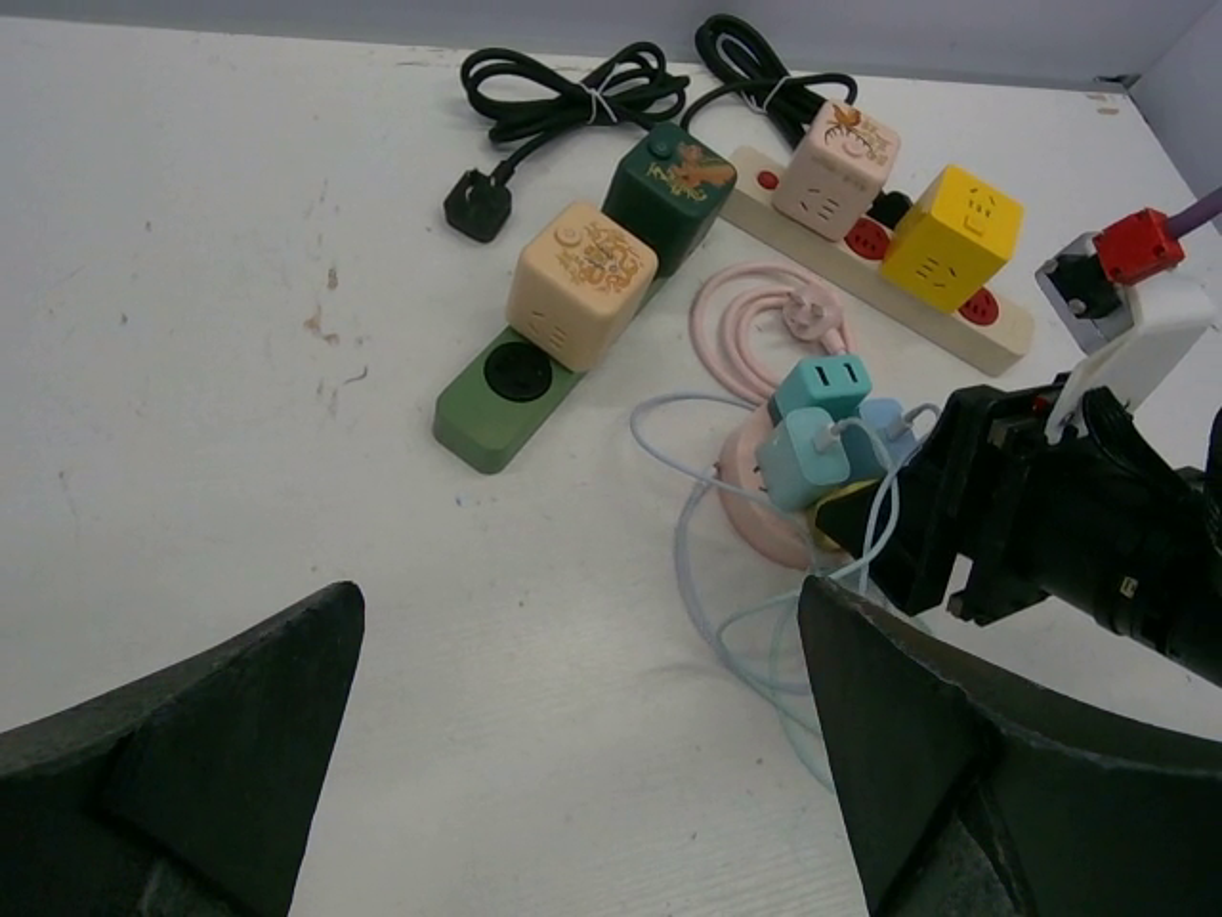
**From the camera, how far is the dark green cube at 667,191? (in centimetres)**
40.5 centimetres

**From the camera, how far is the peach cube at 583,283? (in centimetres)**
36.2 centimetres

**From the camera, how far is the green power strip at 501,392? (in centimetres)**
39.3 centimetres

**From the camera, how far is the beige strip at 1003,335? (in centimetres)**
51.5 centimetres

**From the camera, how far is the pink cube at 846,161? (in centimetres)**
45.5 centimetres

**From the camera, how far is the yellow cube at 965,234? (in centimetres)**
45.6 centimetres

